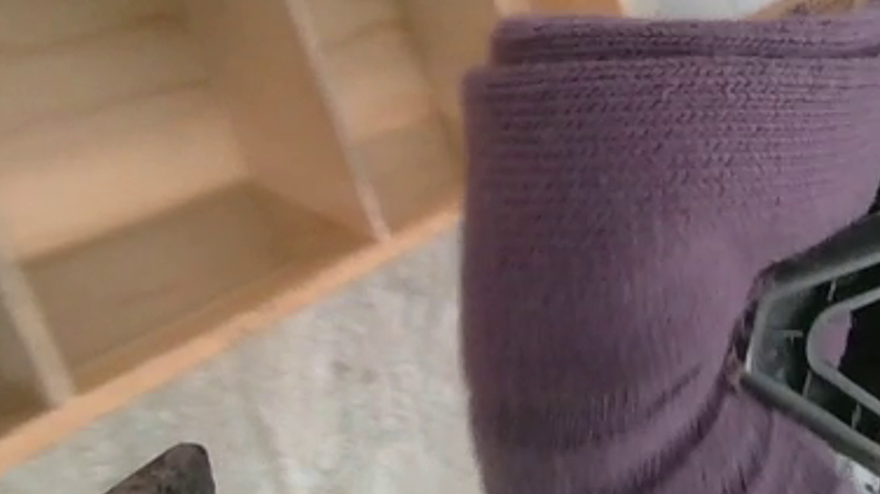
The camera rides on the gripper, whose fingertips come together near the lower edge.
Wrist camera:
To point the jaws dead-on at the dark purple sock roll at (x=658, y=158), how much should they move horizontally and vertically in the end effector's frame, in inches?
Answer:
Right: 0.5 inches / up: 0.9 inches.
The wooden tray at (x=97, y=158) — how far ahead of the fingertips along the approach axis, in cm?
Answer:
16.1 centimeters.
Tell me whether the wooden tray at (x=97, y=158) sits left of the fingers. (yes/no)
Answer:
Yes.
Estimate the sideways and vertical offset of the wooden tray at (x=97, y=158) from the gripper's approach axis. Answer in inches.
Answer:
Left: 5.0 inches / down: 1.7 inches.
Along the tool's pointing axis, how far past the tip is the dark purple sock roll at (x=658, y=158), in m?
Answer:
0.033 meters.
